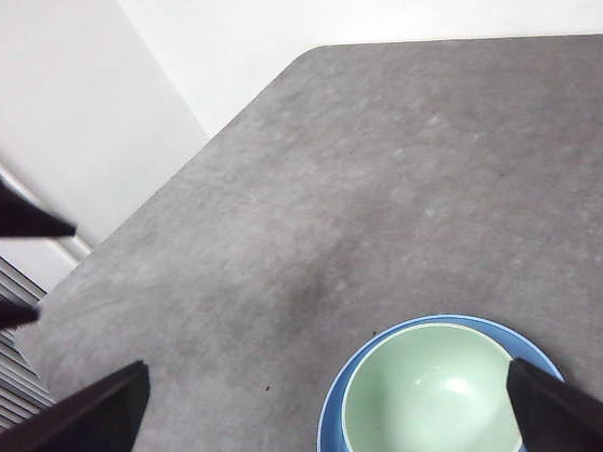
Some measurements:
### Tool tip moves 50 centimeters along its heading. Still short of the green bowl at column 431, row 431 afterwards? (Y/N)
N

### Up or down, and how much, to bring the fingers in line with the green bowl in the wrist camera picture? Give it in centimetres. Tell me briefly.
20.3 centimeters down.

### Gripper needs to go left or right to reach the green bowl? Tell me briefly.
right

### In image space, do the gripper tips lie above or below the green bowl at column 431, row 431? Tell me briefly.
In the image, the gripper tips are above the green bowl at column 431, row 431.

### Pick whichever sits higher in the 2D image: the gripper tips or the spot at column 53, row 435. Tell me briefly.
In the 2D image, the gripper tips appear higher than the spot at column 53, row 435.

